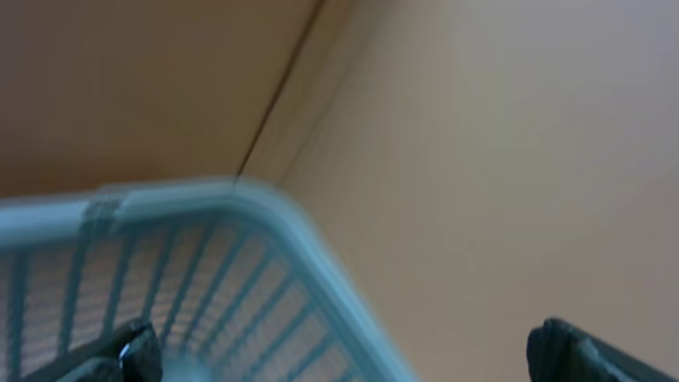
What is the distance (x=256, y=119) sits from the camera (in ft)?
2.118

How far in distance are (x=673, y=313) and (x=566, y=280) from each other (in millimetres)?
107

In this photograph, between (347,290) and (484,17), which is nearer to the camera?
(347,290)

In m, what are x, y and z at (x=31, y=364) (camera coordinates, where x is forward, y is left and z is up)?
(0.361, 0.280, -0.158)

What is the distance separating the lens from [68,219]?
0.936 ft

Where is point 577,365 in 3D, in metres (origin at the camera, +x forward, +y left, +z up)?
(0.077, -0.048, -0.035)

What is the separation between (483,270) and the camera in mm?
545

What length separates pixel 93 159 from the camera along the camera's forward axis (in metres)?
0.523

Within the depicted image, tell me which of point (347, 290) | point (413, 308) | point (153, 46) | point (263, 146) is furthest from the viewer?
point (263, 146)

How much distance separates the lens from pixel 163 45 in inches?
18.37

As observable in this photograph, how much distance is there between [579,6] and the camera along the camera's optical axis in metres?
0.424

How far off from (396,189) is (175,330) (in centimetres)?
36.0

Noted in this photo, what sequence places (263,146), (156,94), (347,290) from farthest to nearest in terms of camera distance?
(263,146), (156,94), (347,290)

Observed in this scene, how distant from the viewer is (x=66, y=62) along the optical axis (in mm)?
418

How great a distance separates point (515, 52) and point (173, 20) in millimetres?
402

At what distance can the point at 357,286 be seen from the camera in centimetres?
69.7

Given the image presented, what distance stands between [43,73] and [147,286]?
246 mm

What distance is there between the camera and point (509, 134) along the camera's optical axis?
49.7 cm

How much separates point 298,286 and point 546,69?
374 mm

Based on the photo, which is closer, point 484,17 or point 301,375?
point 301,375

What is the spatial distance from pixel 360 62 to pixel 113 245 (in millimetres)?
445

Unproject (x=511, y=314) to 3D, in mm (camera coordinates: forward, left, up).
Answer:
(529, -237, -170)

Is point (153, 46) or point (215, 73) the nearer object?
point (153, 46)
